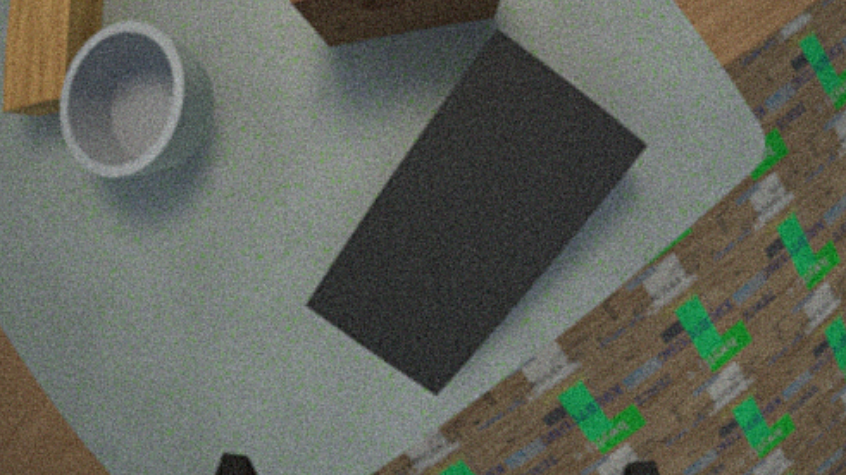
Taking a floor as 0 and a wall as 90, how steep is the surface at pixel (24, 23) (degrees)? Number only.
0
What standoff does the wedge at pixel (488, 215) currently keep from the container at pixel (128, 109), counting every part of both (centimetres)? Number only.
8.8
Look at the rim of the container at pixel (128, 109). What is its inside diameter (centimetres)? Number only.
6.1
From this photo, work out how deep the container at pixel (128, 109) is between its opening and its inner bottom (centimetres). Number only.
3.5
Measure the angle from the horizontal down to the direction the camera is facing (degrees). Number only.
84
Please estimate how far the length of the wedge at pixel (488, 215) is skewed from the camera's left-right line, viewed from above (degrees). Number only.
54
